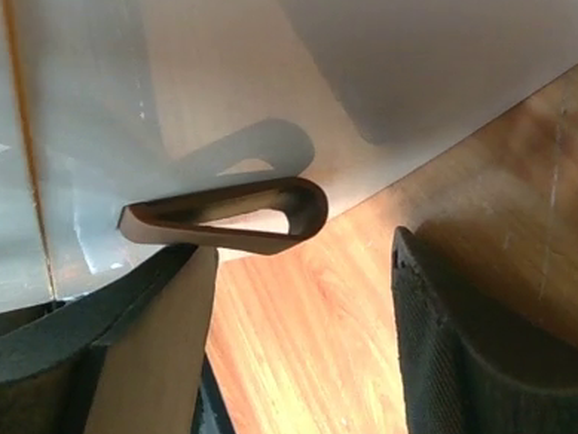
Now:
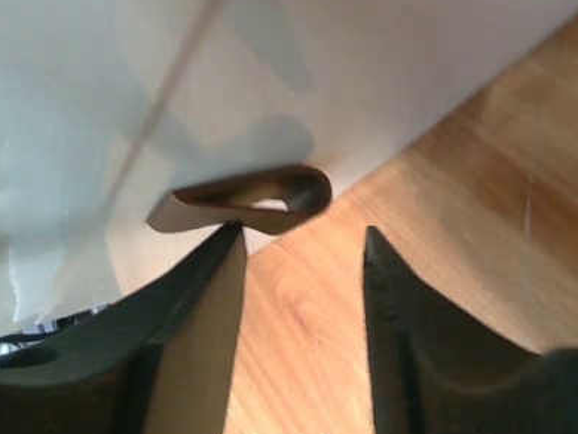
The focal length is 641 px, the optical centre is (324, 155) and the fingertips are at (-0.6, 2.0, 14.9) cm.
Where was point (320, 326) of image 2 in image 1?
[340, 299]
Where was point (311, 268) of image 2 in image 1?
[332, 235]
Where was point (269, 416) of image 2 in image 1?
[296, 390]
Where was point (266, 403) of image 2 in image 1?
[294, 376]
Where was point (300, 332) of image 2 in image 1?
[323, 304]
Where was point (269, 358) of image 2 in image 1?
[297, 330]
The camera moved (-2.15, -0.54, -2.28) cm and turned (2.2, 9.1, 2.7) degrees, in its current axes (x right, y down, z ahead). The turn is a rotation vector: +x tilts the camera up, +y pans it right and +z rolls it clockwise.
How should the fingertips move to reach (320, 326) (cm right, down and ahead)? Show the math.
In image 1: (340, 299)
Lens distortion: small
With the camera's turn undone = (340, 299) rotated by (-2.2, -9.1, -2.7) degrees = (245, 328)
Disparity in x = 245 - 320 = -75 px
Pixels from centre = 245 - 324 = -79 px
Depth = (focal length * move right - pixels from centre * move ahead) / disparity = (641 * (-2.15) - (-79) * (-2.28)) / (-75) = (-1378.15 - 180.12) / (-75) = -1558.27 / (-75) = 20.8 cm
Right of the camera = (x - centre x) * depth / focal length = (320 - 324) * 20.8 / 641 = -0.1 cm
Down from the camera = (y - centre y) * depth / focal length = (326 - 155) * 20.8 / 641 = 5.5 cm
Offset = (right, down, depth) - fingertips = (-0.1, 5.5, 20.8) - (-0.6, 2.0, 14.9) = (0.5, 3.5, 5.9) cm
Between the fingers? no
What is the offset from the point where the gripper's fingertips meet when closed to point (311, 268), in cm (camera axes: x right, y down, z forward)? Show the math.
In image 1: (332, 235)
Lens distortion: small
With the camera's turn undone = (332, 235) rotated by (-2.2, -9.1, -2.7) degrees = (234, 263)
Disparity in x = 234 - 311 = -77 px
Pixels from centre = 234 - 324 = -90 px
Depth = (focal length * move right - pixels from centre * move ahead) / disparity = (641 * (-2.15) - (-90) * (-2.28)) / (-77) = (-1378.15 - 205.2) / (-77) = -1583.35 / (-77) = 20.6 cm
Right of the camera = (x - centre x) * depth / focal length = (311 - 324) * 20.6 / 641 = -0.4 cm
Down from the camera = (y - centre y) * depth / focal length = (268 - 155) * 20.6 / 641 = 3.6 cm
Offset = (right, down, depth) - fingertips = (-0.4, 3.6, 20.6) - (-0.6, 2.0, 14.9) = (0.2, 1.6, 5.7) cm
Between the fingers? no
